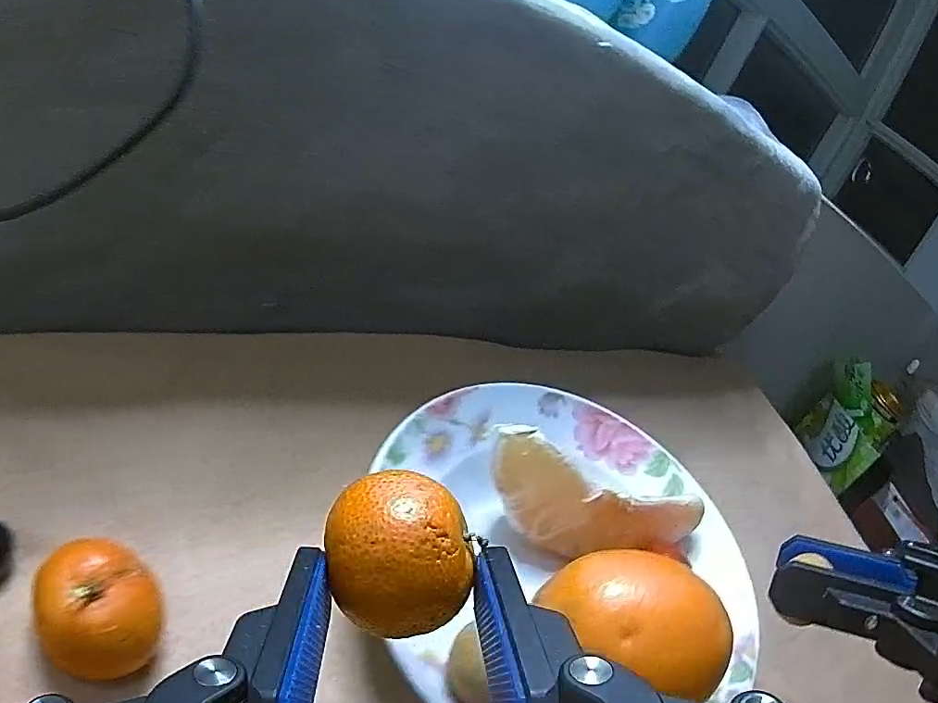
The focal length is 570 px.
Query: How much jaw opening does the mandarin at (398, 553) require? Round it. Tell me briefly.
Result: Roughly 3 cm.
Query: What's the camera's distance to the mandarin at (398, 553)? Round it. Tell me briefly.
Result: Roughly 11 cm from the viewpoint.
